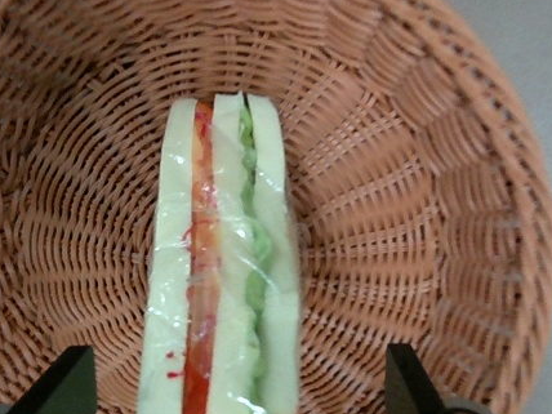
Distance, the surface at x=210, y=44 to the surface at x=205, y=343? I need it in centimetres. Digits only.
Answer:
14.3
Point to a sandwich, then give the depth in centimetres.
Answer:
x=223, y=308, 15.8 cm
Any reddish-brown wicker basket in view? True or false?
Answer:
True.
